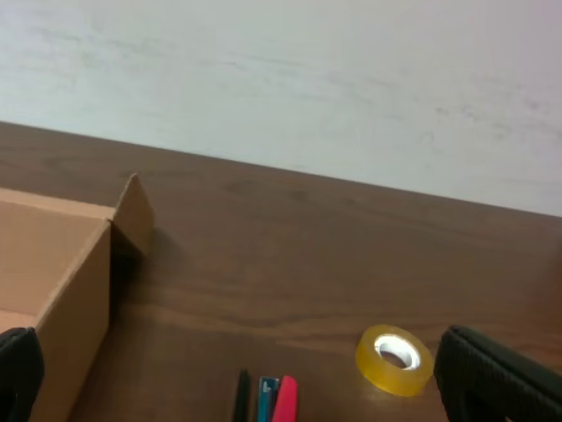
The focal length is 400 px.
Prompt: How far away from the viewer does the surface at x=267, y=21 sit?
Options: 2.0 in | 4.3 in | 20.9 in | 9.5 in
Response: 20.9 in

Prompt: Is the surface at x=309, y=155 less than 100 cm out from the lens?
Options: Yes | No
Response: Yes

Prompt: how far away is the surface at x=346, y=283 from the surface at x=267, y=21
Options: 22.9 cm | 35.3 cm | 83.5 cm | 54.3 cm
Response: 35.3 cm

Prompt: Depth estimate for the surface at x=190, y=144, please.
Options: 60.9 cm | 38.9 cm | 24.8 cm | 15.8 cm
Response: 60.9 cm

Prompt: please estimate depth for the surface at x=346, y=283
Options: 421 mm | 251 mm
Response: 421 mm

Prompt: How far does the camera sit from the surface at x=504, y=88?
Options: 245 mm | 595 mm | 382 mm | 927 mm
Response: 595 mm

